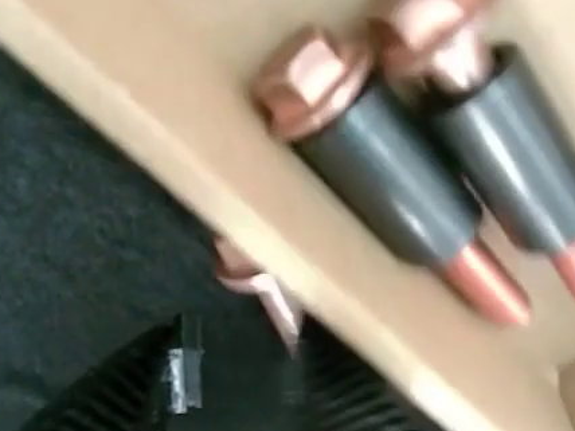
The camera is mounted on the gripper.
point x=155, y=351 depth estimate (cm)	11
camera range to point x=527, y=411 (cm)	12
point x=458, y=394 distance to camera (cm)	11
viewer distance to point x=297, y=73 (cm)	11
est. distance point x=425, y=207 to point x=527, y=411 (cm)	5
